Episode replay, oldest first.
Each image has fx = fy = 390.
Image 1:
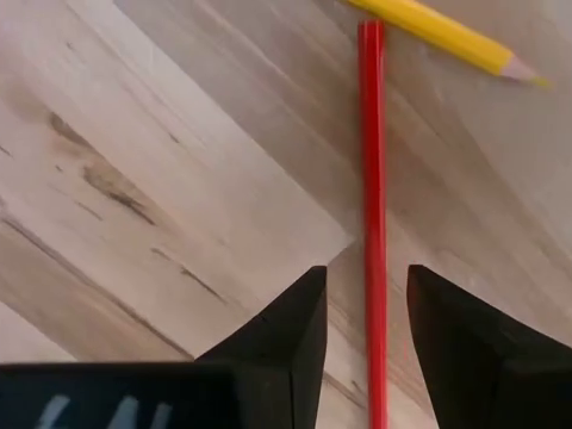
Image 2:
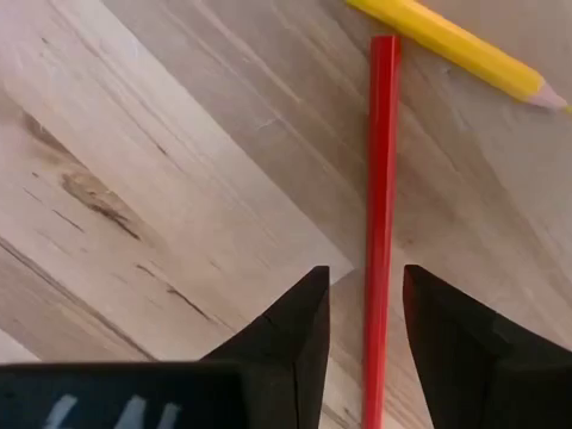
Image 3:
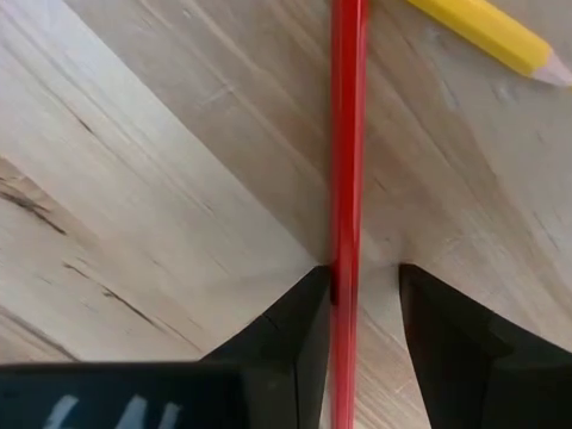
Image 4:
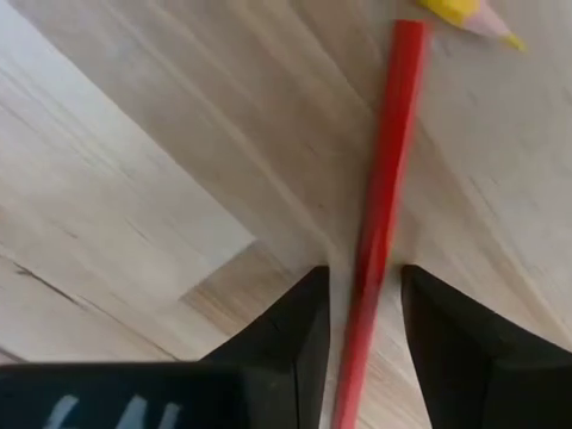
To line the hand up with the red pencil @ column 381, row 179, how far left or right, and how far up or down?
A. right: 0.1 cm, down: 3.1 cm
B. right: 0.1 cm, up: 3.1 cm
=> B
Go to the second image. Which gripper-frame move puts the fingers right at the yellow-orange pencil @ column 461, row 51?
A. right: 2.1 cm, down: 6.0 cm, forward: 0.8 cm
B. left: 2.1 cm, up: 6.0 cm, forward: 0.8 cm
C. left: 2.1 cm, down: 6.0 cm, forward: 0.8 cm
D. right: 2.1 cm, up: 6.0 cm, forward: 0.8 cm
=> D
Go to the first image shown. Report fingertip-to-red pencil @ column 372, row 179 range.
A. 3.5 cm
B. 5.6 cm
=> A
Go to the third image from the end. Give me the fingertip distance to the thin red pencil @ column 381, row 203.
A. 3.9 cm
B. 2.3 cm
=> B
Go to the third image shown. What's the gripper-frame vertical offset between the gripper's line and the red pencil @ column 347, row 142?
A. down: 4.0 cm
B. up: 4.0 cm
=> B
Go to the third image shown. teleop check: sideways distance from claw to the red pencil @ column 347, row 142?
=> left: 0.8 cm
